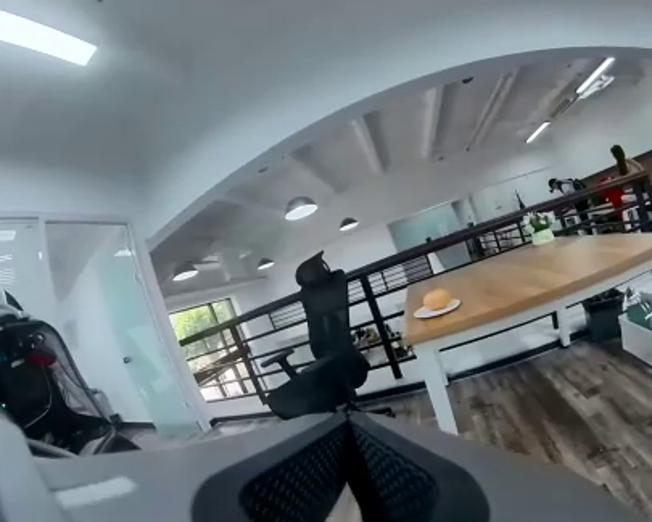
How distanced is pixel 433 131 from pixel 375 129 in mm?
1434

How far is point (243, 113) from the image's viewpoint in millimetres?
2012

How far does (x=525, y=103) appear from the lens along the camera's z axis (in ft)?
12.821

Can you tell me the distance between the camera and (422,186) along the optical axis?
267.76 inches

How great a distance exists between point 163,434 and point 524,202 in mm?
8873

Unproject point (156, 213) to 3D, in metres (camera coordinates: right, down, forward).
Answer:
(-1.831, -0.551, 2.404)

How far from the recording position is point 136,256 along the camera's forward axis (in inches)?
89.06

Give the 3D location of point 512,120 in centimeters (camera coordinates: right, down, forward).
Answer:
(439.5, -360.6, 460.4)

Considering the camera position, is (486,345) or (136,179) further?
(136,179)

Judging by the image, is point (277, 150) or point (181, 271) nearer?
point (277, 150)

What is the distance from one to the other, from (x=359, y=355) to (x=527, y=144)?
7.523 metres

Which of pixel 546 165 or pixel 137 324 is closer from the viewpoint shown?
pixel 137 324

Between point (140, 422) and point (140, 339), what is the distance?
165.2 cm

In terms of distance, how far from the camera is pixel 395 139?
5.489 meters

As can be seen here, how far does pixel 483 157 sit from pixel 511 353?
684.7cm

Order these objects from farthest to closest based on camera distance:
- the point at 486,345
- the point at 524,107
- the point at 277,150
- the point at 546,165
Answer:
1. the point at 546,165
2. the point at 524,107
3. the point at 277,150
4. the point at 486,345

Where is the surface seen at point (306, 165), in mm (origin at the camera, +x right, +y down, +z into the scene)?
(-454, -2178, 5441)

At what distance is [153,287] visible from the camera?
2316mm

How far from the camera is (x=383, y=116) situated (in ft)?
14.853

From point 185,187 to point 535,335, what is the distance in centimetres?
329.3

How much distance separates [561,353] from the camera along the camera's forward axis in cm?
108.4

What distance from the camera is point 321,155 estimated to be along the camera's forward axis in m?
5.270

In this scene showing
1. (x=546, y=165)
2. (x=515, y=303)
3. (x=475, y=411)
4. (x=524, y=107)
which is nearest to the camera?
(x=515, y=303)
